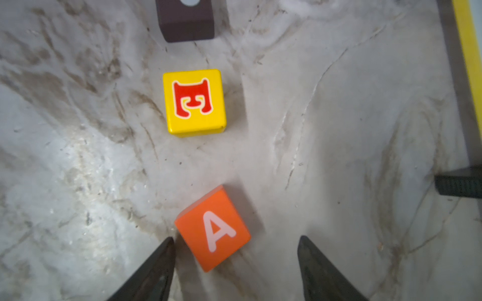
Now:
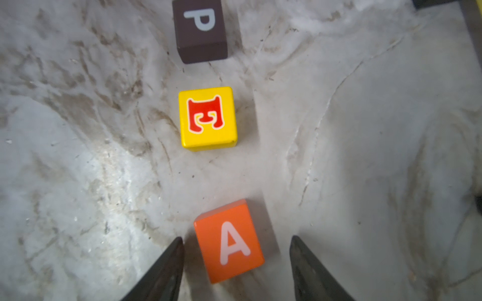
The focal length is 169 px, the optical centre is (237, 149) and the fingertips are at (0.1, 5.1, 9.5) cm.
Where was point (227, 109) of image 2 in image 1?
[215, 93]
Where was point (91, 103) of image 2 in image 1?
[60, 83]
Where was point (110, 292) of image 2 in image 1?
[96, 282]
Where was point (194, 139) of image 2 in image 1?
[181, 125]
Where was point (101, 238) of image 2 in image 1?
[83, 230]
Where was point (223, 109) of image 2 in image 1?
[211, 93]
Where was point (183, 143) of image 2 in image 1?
[169, 129]
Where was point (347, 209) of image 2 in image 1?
[328, 190]
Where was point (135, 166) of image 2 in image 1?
[117, 154]
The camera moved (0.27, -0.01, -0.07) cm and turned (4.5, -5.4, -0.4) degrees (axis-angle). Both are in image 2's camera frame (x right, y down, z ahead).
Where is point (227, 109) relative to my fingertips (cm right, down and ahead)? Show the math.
Match in image 1: (215, 93)
Lens distortion: small
Corrected for the turn = (215, 93) rotated by (-4.5, 5.4, 0.4) degrees = (232, 108)
Shift in x = 232 - 227 = 5 px, too small to triangulate
Depth by eye: about 8.8 cm
Right of the camera: about -0.5 cm
Down from the camera: about -1.9 cm
From the fingertips = (right, down, depth) - fingertips = (-0.5, -1.9, 8.8) - (0.1, 5.1, 9.5) = (-0.6, -7.0, -0.7) cm
Between the fingers? no
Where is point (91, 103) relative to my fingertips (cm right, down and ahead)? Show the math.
Match in image 1: (60, 83)
Lens distortion: small
Corrected for the turn = (60, 83) rotated by (-4.5, 5.4, 0.4) degrees = (95, 102)
Shift in x = 95 - 91 = 4 px, too small to triangulate
Depth by eye: about 10.6 cm
Right of the camera: about -9.2 cm
Down from the camera: about -2.7 cm
From the fingertips = (right, down, depth) - fingertips = (-9.2, -2.7, 10.6) - (0.1, 5.1, 9.5) = (-9.3, -7.8, 1.1) cm
Between the fingers? no
